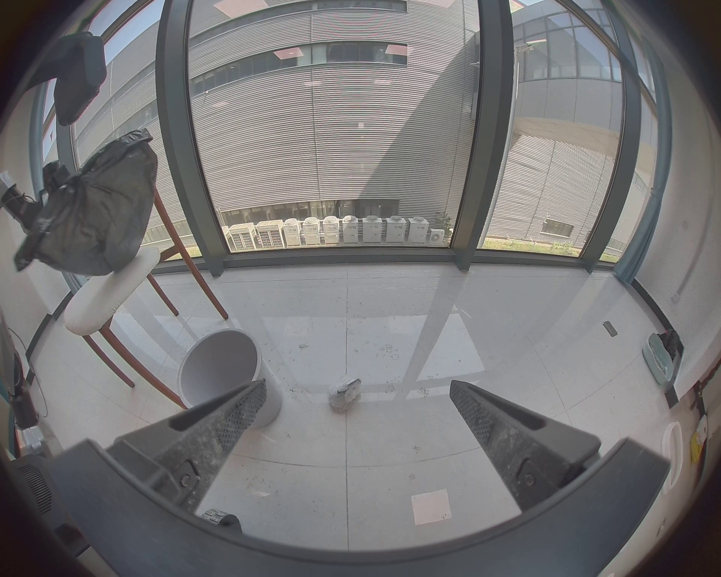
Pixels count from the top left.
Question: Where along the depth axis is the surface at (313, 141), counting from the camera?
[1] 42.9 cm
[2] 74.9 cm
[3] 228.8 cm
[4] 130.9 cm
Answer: [2] 74.9 cm

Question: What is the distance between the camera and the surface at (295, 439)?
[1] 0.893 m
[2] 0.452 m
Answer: [2] 0.452 m

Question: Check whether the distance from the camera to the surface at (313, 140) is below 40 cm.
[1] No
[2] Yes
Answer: [1] No

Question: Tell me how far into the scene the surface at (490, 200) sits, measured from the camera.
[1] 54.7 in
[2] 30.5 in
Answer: [2] 30.5 in

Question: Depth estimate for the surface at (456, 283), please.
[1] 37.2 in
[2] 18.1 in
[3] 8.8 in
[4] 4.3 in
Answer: [1] 37.2 in

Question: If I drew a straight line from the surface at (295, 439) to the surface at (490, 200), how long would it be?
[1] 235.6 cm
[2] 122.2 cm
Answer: [2] 122.2 cm

